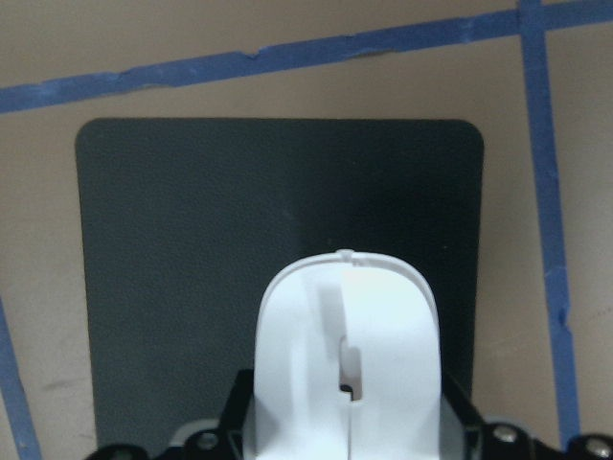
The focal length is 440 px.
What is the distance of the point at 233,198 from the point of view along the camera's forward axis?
0.598 feet

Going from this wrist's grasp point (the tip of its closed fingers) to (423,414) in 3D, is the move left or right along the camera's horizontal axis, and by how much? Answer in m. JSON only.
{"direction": "right", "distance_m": 0.025}

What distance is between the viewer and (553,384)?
19.6cm

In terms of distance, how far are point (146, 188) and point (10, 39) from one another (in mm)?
78

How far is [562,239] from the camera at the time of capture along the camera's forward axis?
18.8 centimetres

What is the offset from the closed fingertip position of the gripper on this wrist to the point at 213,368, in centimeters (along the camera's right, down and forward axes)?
(-5.4, 0.1, 3.1)

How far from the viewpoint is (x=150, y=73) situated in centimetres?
17.6

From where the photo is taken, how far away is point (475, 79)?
17.9 centimetres

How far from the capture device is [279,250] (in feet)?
0.608

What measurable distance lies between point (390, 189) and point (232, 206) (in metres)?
0.066

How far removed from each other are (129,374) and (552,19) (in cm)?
22.8

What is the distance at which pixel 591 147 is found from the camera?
0.184 meters

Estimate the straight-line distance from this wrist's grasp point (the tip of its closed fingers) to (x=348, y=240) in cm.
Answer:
6.1

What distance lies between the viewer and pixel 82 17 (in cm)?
17.2

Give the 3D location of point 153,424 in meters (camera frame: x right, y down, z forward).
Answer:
(-0.069, 0.086, 0.193)

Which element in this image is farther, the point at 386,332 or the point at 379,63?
the point at 379,63

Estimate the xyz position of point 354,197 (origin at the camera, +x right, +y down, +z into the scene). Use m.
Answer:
(0.018, -0.012, 0.183)

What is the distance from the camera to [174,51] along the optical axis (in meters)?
0.175

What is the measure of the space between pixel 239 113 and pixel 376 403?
0.393 ft

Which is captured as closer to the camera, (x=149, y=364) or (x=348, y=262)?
(x=348, y=262)

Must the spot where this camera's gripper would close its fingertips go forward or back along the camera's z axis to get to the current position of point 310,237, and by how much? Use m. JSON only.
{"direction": "forward", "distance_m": 0.025}

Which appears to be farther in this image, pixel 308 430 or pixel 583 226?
pixel 583 226

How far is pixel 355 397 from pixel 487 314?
80 millimetres

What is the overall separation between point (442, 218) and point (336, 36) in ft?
0.279

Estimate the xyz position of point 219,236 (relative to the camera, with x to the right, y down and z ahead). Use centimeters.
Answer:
(-3.8, 0.4, 18.4)
